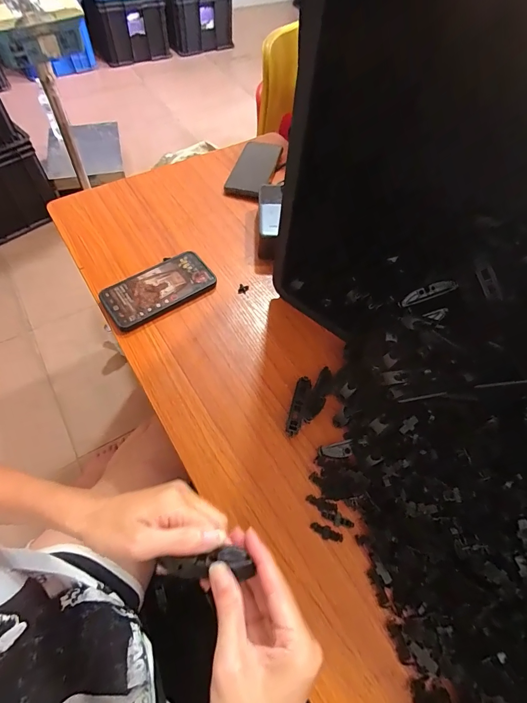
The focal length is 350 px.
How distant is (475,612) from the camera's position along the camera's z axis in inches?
12.58

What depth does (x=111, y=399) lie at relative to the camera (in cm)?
111.1

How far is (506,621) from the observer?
1.020 feet

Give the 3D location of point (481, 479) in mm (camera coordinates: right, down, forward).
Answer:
(224, 132, 364)

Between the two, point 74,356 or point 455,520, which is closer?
point 455,520

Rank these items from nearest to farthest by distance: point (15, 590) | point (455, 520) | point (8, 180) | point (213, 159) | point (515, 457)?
1. point (15, 590)
2. point (455, 520)
3. point (515, 457)
4. point (213, 159)
5. point (8, 180)

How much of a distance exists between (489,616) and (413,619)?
6.7 centimetres

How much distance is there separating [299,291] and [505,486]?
0.341 meters

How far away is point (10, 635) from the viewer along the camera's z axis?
0.277 meters

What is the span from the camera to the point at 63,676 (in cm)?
33.0

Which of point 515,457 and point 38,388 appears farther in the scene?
point 38,388

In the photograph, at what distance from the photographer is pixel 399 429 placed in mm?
419

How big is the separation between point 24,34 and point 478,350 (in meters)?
1.417

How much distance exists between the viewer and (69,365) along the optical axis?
1.156 meters

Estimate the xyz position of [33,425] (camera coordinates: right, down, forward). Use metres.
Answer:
(-0.696, 0.225, 1.068)

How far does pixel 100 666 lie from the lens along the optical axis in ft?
1.213

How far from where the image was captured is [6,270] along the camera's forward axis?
140.3cm

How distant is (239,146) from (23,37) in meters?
0.795

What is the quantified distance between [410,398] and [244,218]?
0.428m

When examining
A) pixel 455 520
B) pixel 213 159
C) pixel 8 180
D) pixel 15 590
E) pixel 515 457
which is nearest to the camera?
pixel 15 590

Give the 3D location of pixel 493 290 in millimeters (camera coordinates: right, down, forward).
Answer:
(326, -86, 500)

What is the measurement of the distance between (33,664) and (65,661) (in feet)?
0.158

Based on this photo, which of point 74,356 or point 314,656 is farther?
point 74,356
